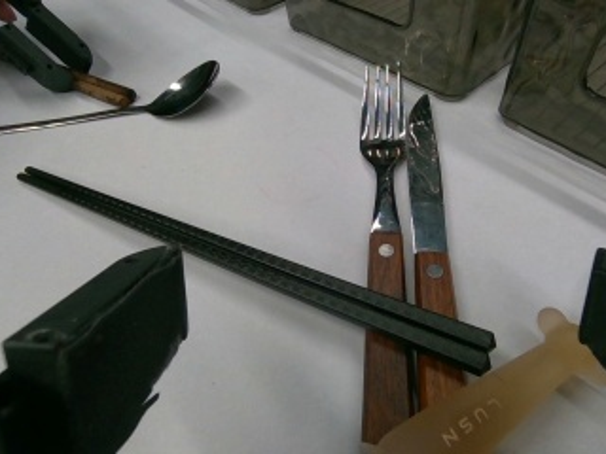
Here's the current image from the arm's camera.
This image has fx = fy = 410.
How far back from the lens is the surface at [46, 159]?
Options: 0.430 m | 0.781 m | 0.237 m
0.237 m
How far back from the lens is the surface at [50, 36]?
Options: 0.269 m | 0.543 m | 0.133 m | 0.066 m
0.269 m
How far back from the lens is the surface at [379, 72]?
Options: 0.244 m | 0.172 m | 0.121 m
0.244 m
How far back from the lens is the surface at [167, 256]?
Options: 0.081 m | 0.041 m | 0.160 m | 0.021 m
0.081 m
How far back from the lens is the surface at [273, 411]?
Options: 0.238 m | 0.074 m | 0.133 m
0.133 m
How far back from the lens is the surface at [406, 171]?
Options: 0.385 m | 0.190 m
0.190 m
Estimate the distance between the camera and the surface at [499, 216].
Options: 0.167 m | 0.087 m | 0.045 m | 0.319 m
0.167 m
How far does the surface at [46, 159] sit from the surface at [406, 171]?
Options: 0.399 m | 0.824 m | 0.194 m | 1.699 m
0.194 m
